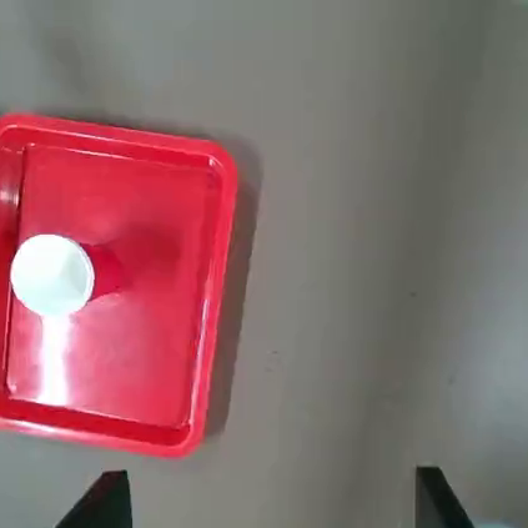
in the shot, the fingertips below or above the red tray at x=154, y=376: Below
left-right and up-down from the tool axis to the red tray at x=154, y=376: Left: 16.0 cm, down: 7.3 cm
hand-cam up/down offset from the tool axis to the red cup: Up: 4.6 cm
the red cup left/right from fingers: Left: 20.8 cm
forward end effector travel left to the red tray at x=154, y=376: 37.7 cm
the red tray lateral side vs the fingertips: Left
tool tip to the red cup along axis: 27.1 cm
